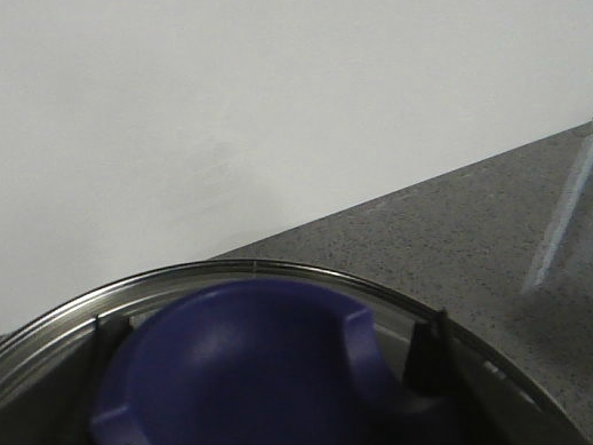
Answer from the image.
Could you estimate how far the surface at (63,278) is from the camera?
Answer:
Somewhere near 0.376 m.
Could you estimate how far the surface at (282,247) is from the camera?
Answer:
Somewhere near 0.456 m.
Could you estimate how far the surface at (70,269) is from the camera?
Answer:
Somewhere near 0.374 m.
Could you estimate how far the surface at (504,243) is from the camera?
Answer:
Somewhere near 0.477 m.
Could you estimate how far the surface at (397,334) is from the camera?
Answer:
Somewhere near 0.190 m.
Could you estimate how far the surface at (227,193) is from the camera?
Answer:
Somewhere near 0.418 m.
